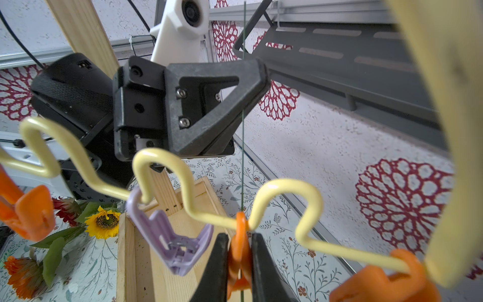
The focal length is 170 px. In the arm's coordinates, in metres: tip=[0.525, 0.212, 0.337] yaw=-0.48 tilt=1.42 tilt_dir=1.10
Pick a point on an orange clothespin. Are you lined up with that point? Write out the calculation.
Orange clothespin: at (240, 251)
Where the gripper would land if lowered straight down: (240, 244)
Offset right in the image ≈ 0.000 m
Offset up in the image ≈ -0.011 m
Image right, in the arm's axes = (cos(yaw), sin(yaw)) = (cos(-0.48), sin(-0.48)) = (0.887, -0.462)
Image up, in the arm's axes = (-sin(yaw), cos(yaw)) = (0.462, 0.887)
Move = offset right × image right + offset up × image up = 0.000 × (0.887, -0.462) + (-0.011) × (0.462, 0.887) = (-0.005, -0.010) m
Target = tip + move = (0.525, 0.212) + (-0.005, -0.010) = (0.520, 0.202) m
Length of the move = √((-0.005)² + (-0.010)²) = 0.011 m
Lined up (within 0.02 m)? 0.011 < 0.02, so yes
